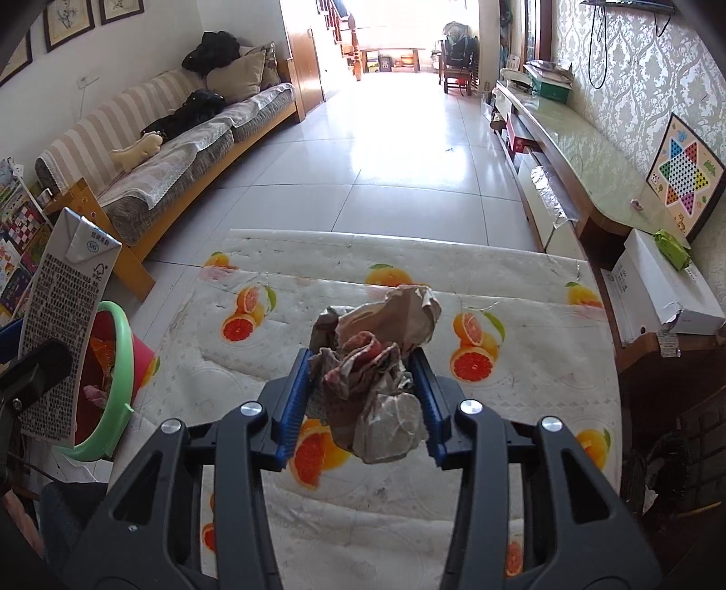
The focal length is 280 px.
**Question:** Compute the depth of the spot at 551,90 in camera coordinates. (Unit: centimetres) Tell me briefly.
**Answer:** Close to 101.9 cm.

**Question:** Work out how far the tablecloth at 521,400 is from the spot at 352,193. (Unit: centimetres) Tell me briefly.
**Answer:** 115.2 cm or so.

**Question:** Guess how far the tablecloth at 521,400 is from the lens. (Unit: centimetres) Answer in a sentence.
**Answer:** That's 20.7 cm.

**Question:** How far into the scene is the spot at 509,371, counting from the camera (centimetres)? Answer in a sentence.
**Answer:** I'd estimate 22.6 cm.

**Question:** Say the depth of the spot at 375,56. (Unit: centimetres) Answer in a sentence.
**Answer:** It's 347.5 cm away.

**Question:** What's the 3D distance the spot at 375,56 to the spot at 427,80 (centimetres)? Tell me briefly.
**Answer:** Straight line: 129.0 cm.

